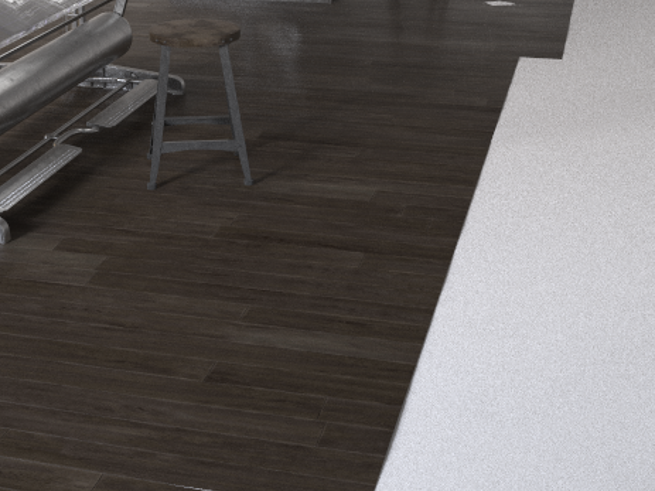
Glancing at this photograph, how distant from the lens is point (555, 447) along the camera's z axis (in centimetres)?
282

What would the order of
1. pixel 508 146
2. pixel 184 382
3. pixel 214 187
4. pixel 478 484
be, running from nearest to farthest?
1. pixel 478 484
2. pixel 184 382
3. pixel 214 187
4. pixel 508 146

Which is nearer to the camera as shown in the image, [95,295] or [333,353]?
[333,353]

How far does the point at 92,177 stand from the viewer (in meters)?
4.39

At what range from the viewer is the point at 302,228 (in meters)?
3.97

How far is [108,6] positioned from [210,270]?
12.4 ft

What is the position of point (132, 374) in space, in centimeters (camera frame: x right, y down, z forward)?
(-48, 32, 308)

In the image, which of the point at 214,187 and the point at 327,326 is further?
the point at 214,187

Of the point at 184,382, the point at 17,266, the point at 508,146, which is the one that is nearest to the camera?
the point at 184,382

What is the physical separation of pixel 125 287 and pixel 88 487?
99 centimetres

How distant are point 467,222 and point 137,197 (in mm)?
1105

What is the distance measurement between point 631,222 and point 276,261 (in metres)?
1.17

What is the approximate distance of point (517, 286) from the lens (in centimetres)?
360

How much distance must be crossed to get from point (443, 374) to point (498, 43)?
137 inches

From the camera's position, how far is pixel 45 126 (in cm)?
493

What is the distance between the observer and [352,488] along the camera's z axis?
8.68ft

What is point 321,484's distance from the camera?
2658 mm

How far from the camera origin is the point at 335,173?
4466 millimetres

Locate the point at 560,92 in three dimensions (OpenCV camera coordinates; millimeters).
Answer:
(999, -659, 5456)

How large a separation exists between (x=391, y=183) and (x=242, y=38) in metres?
2.22

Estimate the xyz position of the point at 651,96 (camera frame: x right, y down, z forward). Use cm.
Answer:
(137, -63, 540)

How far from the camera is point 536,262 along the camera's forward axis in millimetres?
3761
